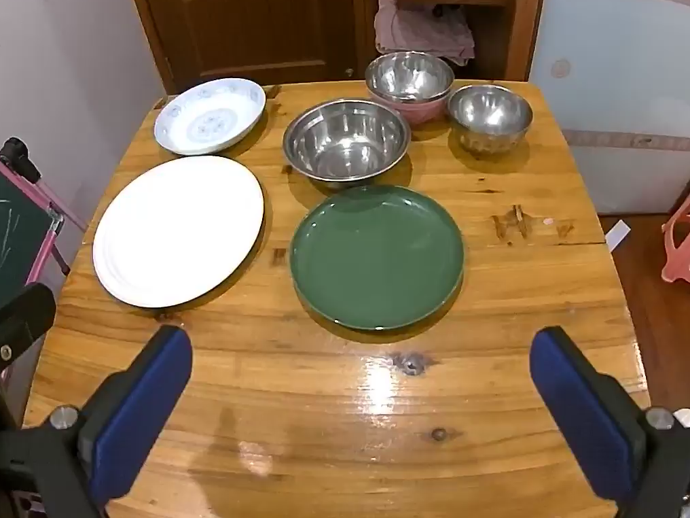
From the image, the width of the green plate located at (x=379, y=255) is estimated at 17.6 cm.
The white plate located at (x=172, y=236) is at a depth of 47.0 cm.
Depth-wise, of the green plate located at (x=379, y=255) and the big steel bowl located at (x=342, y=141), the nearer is the green plate.
